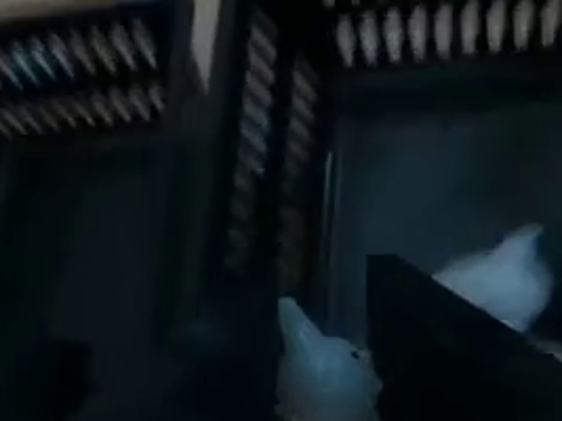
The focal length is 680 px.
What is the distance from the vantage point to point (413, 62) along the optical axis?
196mm

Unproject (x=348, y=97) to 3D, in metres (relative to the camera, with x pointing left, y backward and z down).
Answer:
(-0.020, -0.200, -0.033)

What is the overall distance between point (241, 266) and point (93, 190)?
3.41 inches

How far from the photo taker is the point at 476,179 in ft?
0.603

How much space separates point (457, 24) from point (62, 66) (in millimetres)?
112

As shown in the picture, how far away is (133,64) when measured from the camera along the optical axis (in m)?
0.192

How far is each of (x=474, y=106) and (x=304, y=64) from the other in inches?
1.90

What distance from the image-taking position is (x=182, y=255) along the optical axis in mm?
141

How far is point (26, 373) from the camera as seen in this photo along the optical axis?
20.5cm

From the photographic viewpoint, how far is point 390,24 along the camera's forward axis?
186 mm

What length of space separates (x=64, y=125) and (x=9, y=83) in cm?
2.3

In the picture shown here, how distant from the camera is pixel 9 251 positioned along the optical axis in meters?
0.223

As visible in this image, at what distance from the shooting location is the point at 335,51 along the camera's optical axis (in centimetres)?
19.4

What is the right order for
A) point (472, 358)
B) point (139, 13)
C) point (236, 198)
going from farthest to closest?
point (139, 13) > point (236, 198) > point (472, 358)

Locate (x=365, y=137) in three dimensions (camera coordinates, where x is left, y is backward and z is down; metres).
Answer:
(-0.024, -0.196, -0.021)

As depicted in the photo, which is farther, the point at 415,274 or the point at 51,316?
the point at 51,316

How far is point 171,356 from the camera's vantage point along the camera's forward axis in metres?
0.072

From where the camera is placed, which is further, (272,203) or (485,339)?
(272,203)

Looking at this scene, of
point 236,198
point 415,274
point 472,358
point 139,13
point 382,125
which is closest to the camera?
point 472,358

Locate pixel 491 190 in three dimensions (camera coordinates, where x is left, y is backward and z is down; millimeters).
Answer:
(-55, -182, -5)

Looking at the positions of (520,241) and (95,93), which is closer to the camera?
(520,241)

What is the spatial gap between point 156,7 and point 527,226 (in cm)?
10.9

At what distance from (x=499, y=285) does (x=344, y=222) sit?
47mm
